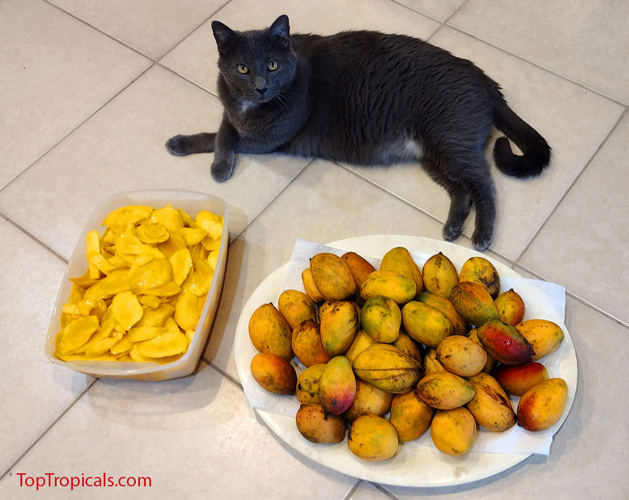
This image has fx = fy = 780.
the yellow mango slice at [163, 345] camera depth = 1.2 m
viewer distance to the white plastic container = 1.3 m
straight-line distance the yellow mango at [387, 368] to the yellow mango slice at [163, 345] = 0.4 m
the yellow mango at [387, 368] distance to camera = 1.0 m
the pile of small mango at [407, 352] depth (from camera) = 1.1 m
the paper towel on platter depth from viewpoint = 1.1 m
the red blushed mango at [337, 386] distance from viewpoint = 1.0 m
